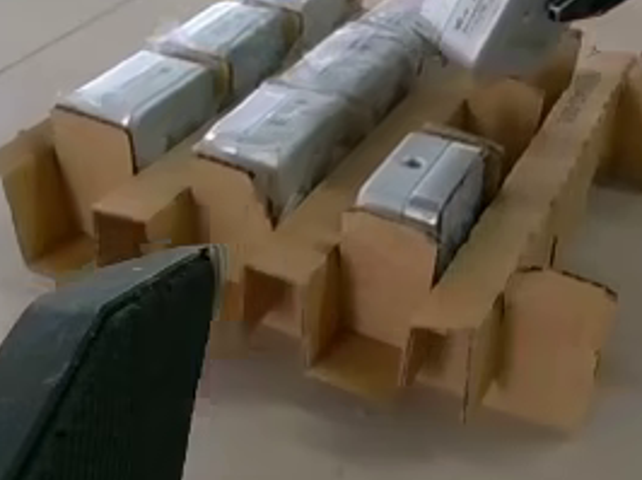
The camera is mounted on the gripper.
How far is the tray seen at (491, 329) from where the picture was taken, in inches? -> approx. 9 in
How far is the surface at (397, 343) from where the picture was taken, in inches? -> approx. 10 in
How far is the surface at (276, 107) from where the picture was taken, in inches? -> approx. 10 in
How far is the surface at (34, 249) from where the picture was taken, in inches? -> approx. 11 in
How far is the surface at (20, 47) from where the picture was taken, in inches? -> approx. 16 in
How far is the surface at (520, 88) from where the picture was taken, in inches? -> approx. 12 in
